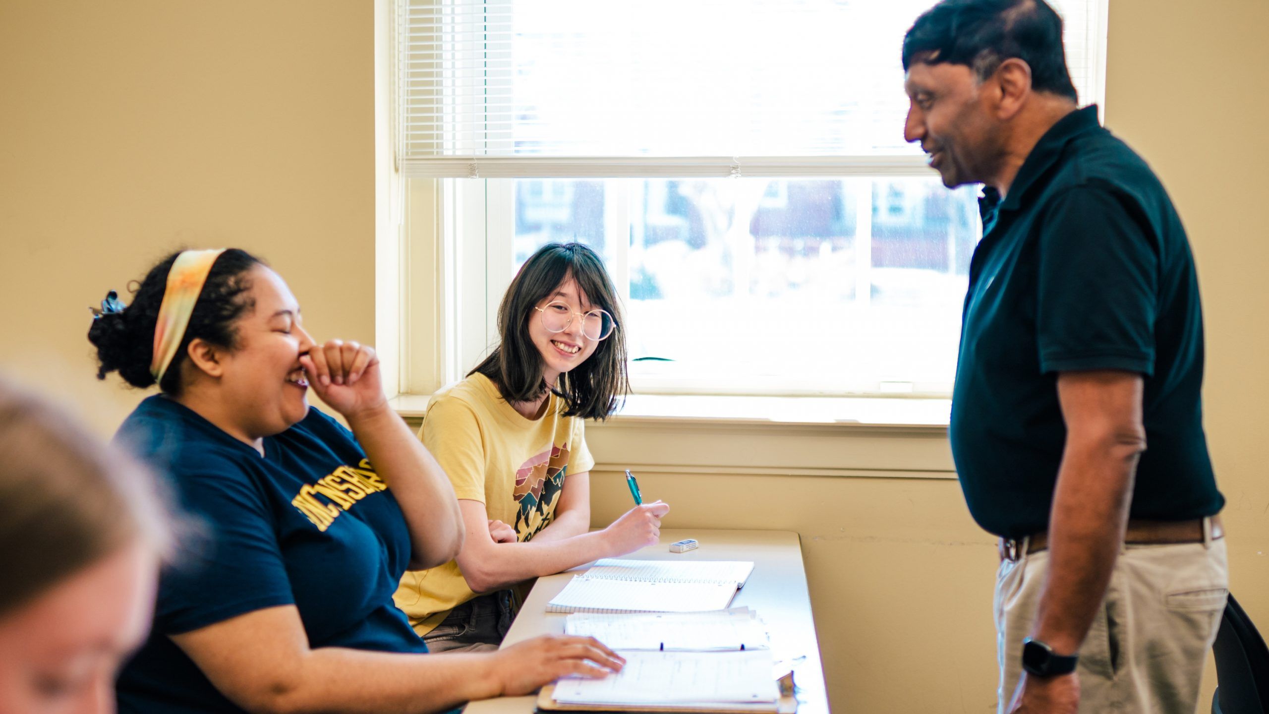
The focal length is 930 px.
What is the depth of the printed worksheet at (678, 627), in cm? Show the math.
Edge pixels: (564, 629), (764, 629)
Real size: about 31.6 cm
Size in pixels = 764 - 564 = 200 px
Depth = focal length * real size / size in pixels = 930 * 31.6 / 200 = 146.9 cm
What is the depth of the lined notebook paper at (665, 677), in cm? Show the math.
Edge pixels: (557, 683), (776, 680)
Real size: about 29.4 cm
Size in pixels = sqrt((776 - 557)^2 + (683 - 680)^2) = 219 px
Depth = focal length * real size / size in pixels = 930 * 29.4 / 219 = 124.8 cm
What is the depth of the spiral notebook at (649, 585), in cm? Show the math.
Edge pixels: (565, 586), (743, 585)
Real size: about 33.9 cm
Size in pixels = sqrt((743 - 565)^2 + (586 - 585)^2) = 178 px
Depth = focal length * real size / size in pixels = 930 * 33.9 / 178 = 177.1 cm
